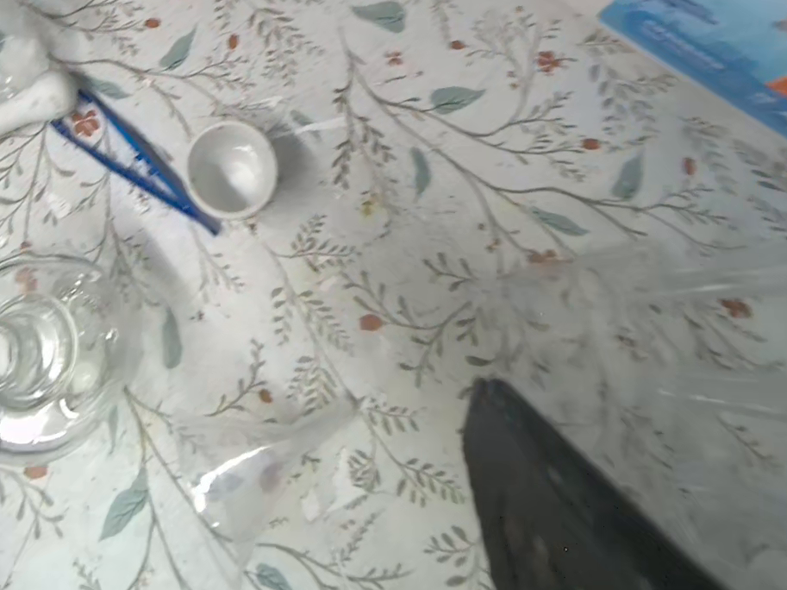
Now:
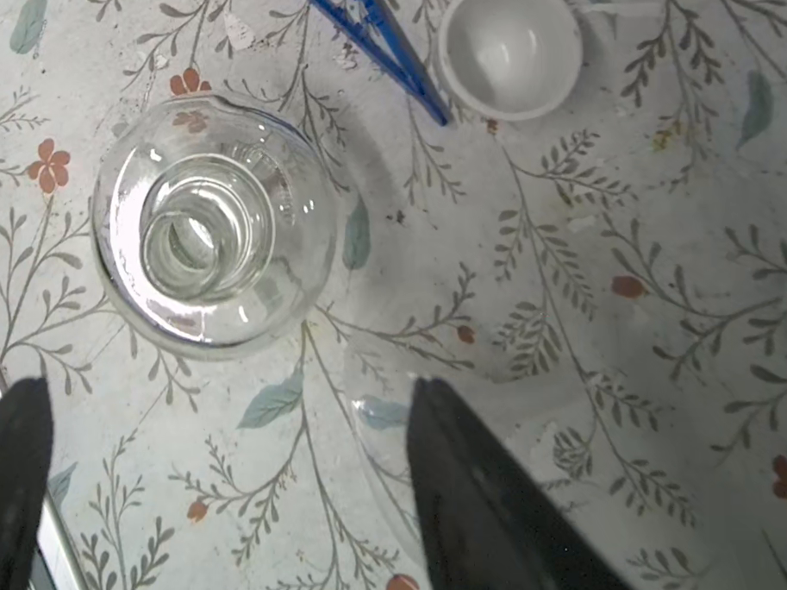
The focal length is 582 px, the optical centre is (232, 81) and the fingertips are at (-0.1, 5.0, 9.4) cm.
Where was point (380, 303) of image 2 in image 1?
[197, 390]
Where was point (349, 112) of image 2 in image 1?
[149, 244]
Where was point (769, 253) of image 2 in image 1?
[455, 269]
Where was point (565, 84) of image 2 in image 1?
[271, 183]
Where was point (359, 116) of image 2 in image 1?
[157, 246]
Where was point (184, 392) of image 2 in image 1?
[49, 523]
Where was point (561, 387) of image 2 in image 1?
[343, 417]
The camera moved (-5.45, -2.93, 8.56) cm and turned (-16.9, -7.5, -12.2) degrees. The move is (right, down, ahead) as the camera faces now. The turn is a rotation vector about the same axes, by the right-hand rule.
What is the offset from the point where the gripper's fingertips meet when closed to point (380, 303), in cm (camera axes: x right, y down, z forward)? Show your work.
Match in image 1: (197, 390)
Lens distortion: small
Without the rotation = (197, 390) rotated by (16.9, 7.5, 12.2) degrees = (232, 190)
Parallax in x = 232 − 380 = -148 px
Pixels from centre = 232 − 232 = 0 px
Depth = (focal length × move right − pixels from centre × move ahead) ÷ parallax = (582 × (-5.45) − 0 × 8.56) ÷ (-148) = (-3171.9 − 0) ÷ (-148) = -3171.9 ÷ (-148) = 21.4 cm
Right of the camera ≈ 5.5 cm
Down from the camera ≈ 7.7 cm
From the fingertips = (right, down, depth) − fingertips = (5.5, 7.7, 21.4) − (-0.1, 5.0, 9.4) = (5.6, 2.7, 12.0) cm
If I closed now, would that point be between the fingertips? no
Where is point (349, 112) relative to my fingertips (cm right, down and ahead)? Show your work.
Match in image 1: (149, 244)
Lens distortion: small
Without the rotation = (149, 244) rotated by (16.9, 7.5, 12.2) degrees = (214, 56)
Parallax in x = 214 − 349 = -135 px
Pixels from centre = 214 − 232 = -18 px
Depth = (focal length × move right − pixels from centre × move ahead) ÷ parallax = (582 × (-5.45) − (-18) × 8.56) ÷ (-135) = (-3171.9 − (-154.08)) ÷ (-135) = -3017.82 ÷ (-135) = 22.4 cm
Right of the camera = (x − centre x) × depth ÷ focal length = (349 − 232) × 22.4 ÷ 582 = 4.5 cm
Down from the camera = (y − centre y) × depth ÷ focal length = (112 − 81) × 22.4 ÷ 582 = 1.2 cm
From the fingertips = (right, down, depth) − fingertips = (4.5, 1.2, 22.4) − (-0.1, 5.0, 9.4) = (4.6, -3.8, 13.0) cm
If I closed now, would that point be between the fingertips? no
